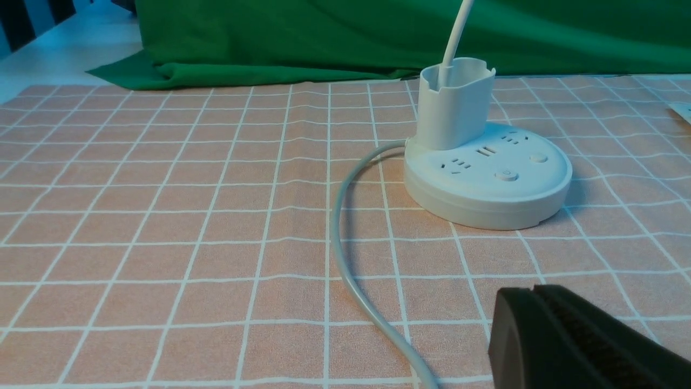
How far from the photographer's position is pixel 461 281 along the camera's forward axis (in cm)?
33.5

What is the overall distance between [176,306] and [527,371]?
274 mm

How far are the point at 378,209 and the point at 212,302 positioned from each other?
0.15 metres

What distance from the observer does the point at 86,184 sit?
44.1 centimetres

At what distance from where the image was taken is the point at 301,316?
1.020 feet

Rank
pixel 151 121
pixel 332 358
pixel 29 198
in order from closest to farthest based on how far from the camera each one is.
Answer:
pixel 332 358 → pixel 29 198 → pixel 151 121

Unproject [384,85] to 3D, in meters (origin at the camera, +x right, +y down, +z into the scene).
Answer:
(0.047, -0.149, 0.628)

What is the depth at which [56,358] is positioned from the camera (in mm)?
287

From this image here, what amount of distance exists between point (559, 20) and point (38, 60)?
730 mm

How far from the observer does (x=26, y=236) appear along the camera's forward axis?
1.252 ft

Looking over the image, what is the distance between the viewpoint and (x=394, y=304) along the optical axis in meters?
0.32

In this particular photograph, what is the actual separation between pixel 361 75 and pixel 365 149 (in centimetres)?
19.4

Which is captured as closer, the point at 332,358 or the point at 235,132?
the point at 332,358

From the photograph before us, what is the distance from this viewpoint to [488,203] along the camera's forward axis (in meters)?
0.37

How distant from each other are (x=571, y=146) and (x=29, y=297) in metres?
0.48

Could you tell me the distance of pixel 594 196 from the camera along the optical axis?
0.42 m

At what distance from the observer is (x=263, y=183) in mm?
438

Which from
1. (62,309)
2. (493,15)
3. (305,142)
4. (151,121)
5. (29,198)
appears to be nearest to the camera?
(62,309)

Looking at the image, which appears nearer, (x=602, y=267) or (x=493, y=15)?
(x=602, y=267)

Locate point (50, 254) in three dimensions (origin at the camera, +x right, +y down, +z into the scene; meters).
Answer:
(-0.220, 0.040, 0.363)

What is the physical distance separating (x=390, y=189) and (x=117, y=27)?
2.196 ft

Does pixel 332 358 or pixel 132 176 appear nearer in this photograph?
pixel 332 358

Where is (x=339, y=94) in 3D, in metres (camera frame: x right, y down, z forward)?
(-0.011, -0.131, 0.603)
